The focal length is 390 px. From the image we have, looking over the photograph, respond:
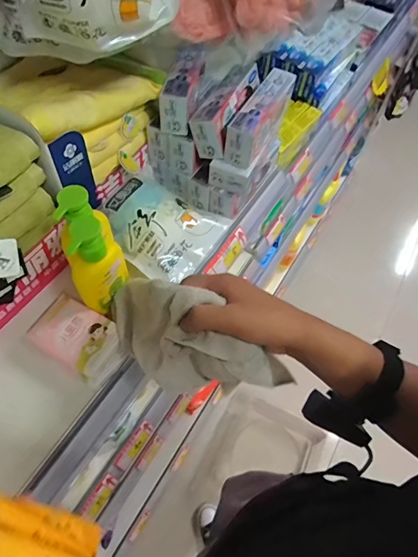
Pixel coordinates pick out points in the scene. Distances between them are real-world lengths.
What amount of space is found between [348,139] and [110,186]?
54.06 inches

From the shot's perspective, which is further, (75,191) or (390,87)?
(390,87)

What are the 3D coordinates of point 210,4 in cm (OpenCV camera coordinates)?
(0.2, -29.3, 42.0)

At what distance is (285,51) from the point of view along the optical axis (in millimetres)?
716

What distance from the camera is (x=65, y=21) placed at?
1.155 feet

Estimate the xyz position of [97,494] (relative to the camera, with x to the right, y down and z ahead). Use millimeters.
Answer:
(-185, 356, 647)

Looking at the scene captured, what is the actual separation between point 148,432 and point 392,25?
1318mm

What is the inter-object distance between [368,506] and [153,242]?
369 millimetres

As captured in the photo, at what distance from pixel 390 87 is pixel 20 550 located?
185.3 cm

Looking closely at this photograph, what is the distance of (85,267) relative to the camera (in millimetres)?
435

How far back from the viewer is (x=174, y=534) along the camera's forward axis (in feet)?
4.24

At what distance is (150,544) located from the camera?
1.25 metres

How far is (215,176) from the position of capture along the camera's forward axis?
549mm

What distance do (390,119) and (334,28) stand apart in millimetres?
1206

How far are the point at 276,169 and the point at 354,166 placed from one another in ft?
5.24

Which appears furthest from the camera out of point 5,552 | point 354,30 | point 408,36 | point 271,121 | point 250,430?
point 408,36

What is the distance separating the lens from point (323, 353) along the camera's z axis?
0.37m

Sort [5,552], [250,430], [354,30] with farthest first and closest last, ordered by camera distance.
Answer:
[250,430], [354,30], [5,552]

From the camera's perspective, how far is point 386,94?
1.64 meters

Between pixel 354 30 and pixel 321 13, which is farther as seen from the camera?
pixel 354 30

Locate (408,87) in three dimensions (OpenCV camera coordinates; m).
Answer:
(0.850, -0.813, 1.671)

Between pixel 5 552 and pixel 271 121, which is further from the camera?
pixel 271 121

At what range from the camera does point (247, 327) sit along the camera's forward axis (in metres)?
0.36
